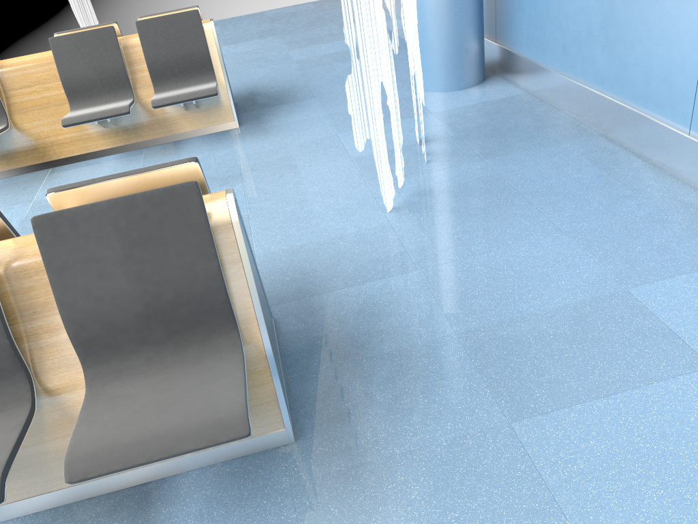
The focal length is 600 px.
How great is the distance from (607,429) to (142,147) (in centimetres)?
411

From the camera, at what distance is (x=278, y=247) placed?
126 inches

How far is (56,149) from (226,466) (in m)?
3.69

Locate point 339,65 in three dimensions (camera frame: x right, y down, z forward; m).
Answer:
(-0.09, -1.99, 6.11)

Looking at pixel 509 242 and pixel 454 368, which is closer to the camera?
pixel 454 368

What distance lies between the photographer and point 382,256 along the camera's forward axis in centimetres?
297

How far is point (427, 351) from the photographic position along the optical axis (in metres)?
2.35

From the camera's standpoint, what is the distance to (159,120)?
15.9 feet

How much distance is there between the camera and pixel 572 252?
276 centimetres

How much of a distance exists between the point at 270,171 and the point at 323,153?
401 millimetres

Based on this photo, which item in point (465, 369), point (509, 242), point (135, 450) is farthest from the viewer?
point (509, 242)

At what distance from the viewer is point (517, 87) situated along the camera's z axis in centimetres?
475

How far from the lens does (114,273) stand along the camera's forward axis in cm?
180

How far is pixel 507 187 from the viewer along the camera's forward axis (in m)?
3.38

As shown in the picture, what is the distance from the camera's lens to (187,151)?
4.64 m

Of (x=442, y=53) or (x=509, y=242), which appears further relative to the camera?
(x=442, y=53)

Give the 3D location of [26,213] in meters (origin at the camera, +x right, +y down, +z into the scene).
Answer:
(-2.18, -0.32, 4.08)

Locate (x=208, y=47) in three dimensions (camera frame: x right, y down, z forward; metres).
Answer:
(-1.11, -1.68, 4.75)

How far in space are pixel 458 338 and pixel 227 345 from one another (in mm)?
942

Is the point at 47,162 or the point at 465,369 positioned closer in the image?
the point at 465,369

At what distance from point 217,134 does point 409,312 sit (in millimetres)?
2929

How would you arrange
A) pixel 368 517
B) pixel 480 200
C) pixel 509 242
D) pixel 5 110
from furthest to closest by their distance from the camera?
pixel 5 110
pixel 480 200
pixel 509 242
pixel 368 517

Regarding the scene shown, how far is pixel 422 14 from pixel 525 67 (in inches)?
34.9
